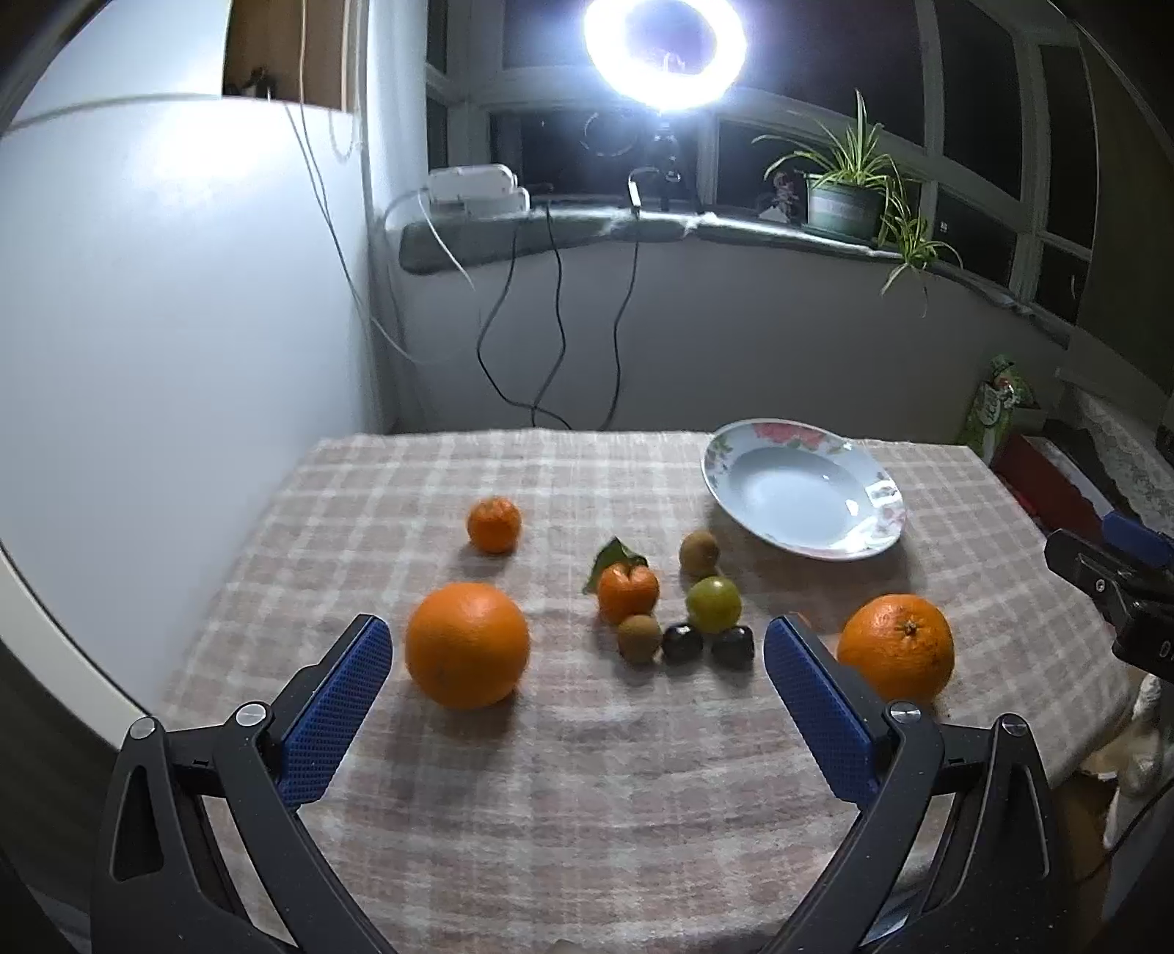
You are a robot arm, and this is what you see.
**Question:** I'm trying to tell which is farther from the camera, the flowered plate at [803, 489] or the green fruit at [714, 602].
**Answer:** The flowered plate.

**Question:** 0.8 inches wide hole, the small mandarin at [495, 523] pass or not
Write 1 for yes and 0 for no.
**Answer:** 0

